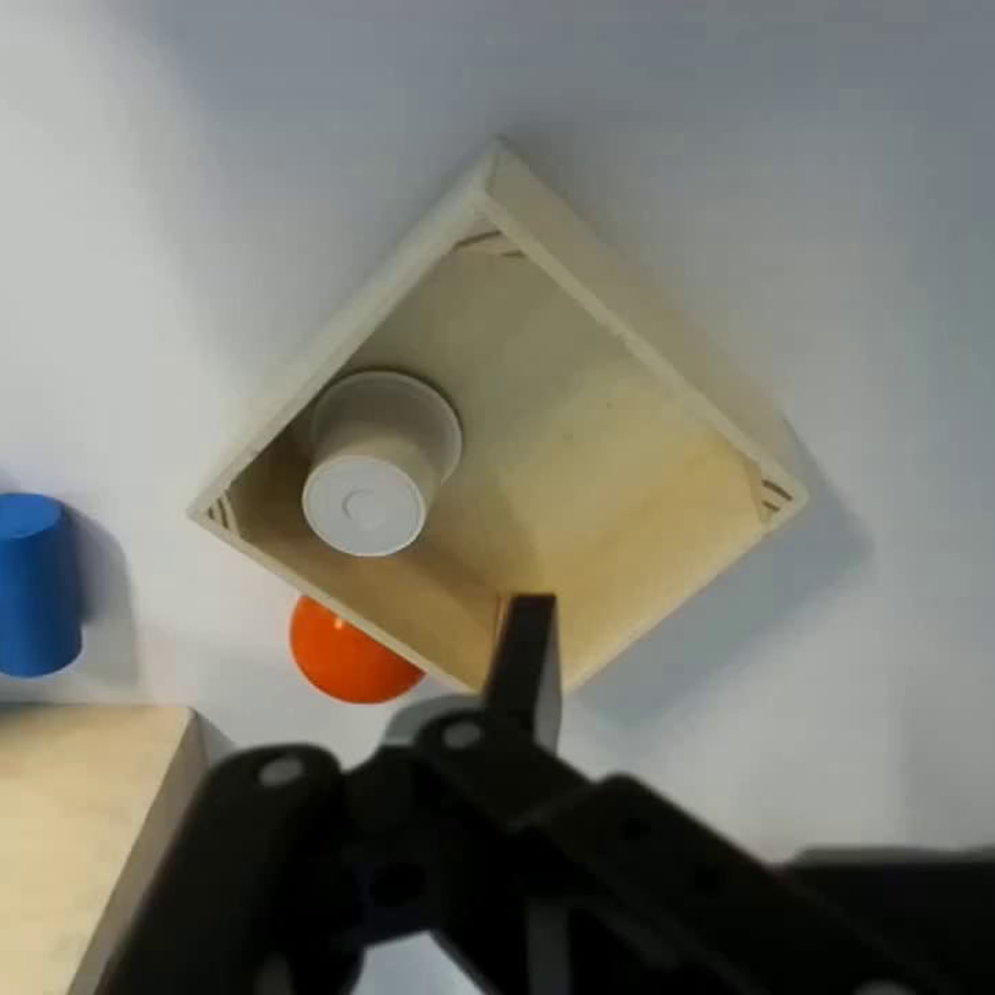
**Question:** If a strip of tape covers one side edge of the picture far enough to hide the blue cylinder at (24, 589) but not the orange ball, which edge is it on: right or left?
**Answer:** Left.

**Question:** If the orange ball and the blue cylinder at (24, 589) traded places, would the orange ball then be on the right or left of the blue cylinder at (24, 589) in the photo?
**Answer:** Left.

